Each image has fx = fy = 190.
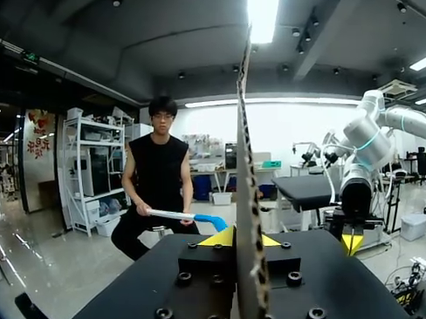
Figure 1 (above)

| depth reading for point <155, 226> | 1.20 m. |
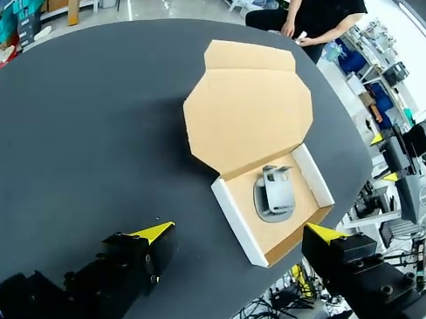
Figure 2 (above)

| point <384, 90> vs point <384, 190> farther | Point <384, 90>. |
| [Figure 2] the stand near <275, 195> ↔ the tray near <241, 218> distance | 0.08 m. |
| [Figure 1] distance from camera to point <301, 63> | 3.22 m. |
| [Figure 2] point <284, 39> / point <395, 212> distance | 1.46 m. |
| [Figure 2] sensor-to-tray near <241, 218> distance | 0.23 m. |
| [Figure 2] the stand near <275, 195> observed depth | 0.28 m. |
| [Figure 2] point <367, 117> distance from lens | 1.70 m. |
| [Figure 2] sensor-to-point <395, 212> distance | 0.84 m. |
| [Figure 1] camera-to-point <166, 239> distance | 0.68 m. |
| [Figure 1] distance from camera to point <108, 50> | 2.84 m. |
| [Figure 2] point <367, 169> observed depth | 0.48 m. |
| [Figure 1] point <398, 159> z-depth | 3.19 m. |
